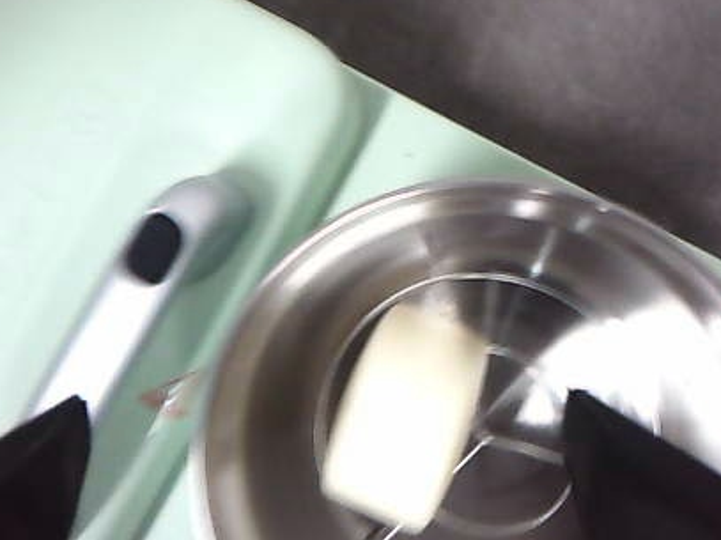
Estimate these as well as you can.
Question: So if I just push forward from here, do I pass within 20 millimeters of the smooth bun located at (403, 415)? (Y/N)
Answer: N

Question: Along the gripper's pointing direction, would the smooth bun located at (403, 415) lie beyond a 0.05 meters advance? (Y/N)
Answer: Y

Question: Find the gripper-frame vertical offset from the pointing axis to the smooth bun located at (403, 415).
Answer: down 51 millimeters

